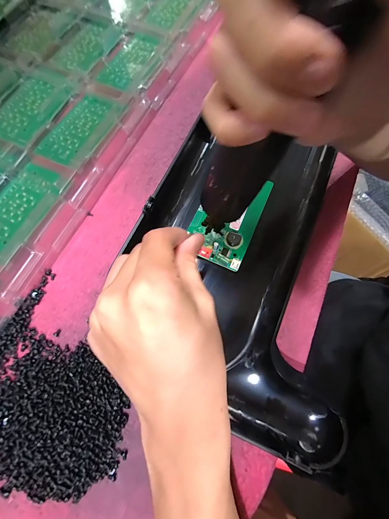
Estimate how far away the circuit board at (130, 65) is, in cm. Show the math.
Edge pixels: (151, 38), (110, 86)
Real size ≈ 7.9 cm
Apparent size = √((151 − 110)² + (86 − 38)²) = 63 px
Focal length ≈ 260 px
Distance = focal length × real size / apparent size = 260 × 7.9 / 63 = 32.6 cm
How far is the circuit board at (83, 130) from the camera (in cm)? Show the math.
Edge pixels: (108, 100), (52, 161)
Real size ≈ 9.0 cm
Apparent size = √((108 − 52)² + (161 − 100)²) = 83 px
Distance = focal length × real size / apparent size = 260 × 9.0 / 83 = 28.2 cm
